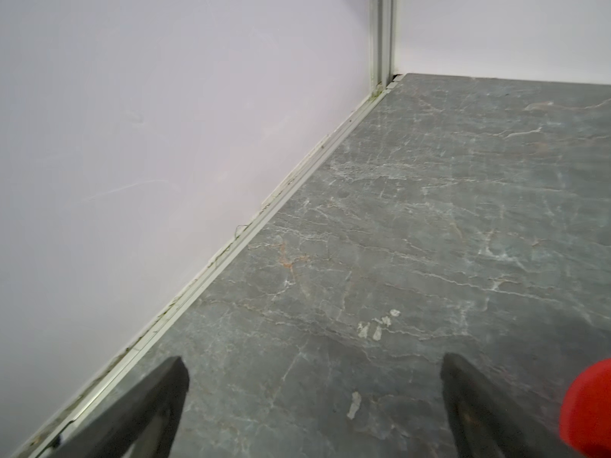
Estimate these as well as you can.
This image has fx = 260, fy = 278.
more remote of pixel (499, 111) and pixel (241, 278):
Pixel (499, 111)
front-most of pixel (396, 60), pixel (243, 300):
Pixel (243, 300)
pixel (224, 129)–pixel (399, 342) distance:
27.0 cm
distant one of pixel (399, 342), pixel (224, 129):
Pixel (224, 129)
lens-to-pixel (405, 269) distance:
22.6 cm
